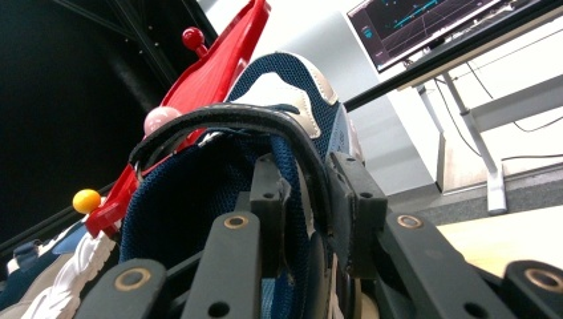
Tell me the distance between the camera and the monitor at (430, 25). around 141 cm
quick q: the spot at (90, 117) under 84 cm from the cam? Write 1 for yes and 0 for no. 0
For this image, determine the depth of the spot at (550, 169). around 137 cm
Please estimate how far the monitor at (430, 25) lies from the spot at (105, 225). around 160 cm
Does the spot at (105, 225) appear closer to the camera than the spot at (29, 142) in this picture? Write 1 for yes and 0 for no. 1
